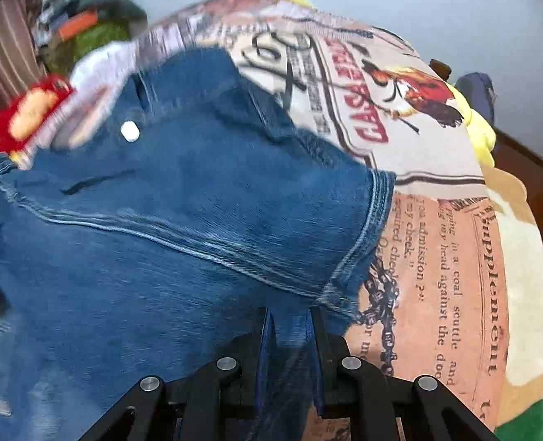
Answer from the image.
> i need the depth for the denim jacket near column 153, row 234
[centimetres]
14.9 cm
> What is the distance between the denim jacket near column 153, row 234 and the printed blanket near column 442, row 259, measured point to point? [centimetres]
21.1 cm
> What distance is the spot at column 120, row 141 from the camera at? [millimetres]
222 mm
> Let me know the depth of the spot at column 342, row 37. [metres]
0.400 m
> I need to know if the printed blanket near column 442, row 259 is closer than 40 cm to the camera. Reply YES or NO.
YES
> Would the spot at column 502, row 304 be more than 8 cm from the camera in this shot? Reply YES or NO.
YES
